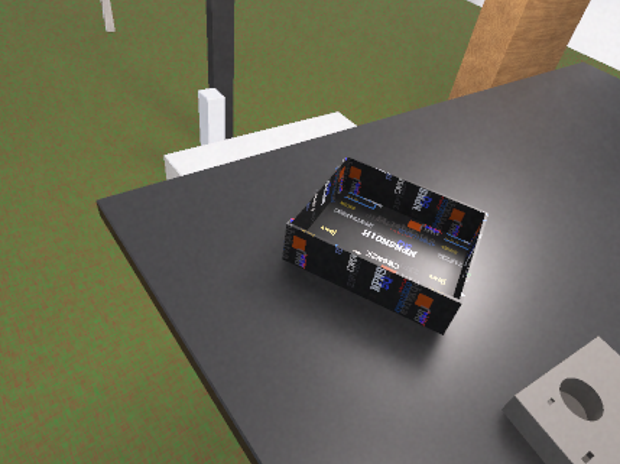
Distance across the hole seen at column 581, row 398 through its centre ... 0.044 m
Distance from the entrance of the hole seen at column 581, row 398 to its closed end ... 0.029 m
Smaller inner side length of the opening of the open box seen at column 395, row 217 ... 0.168 m
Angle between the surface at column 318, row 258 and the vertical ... 0°
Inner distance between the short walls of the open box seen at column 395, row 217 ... 0.206 m
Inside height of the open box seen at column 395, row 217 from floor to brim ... 0.057 m
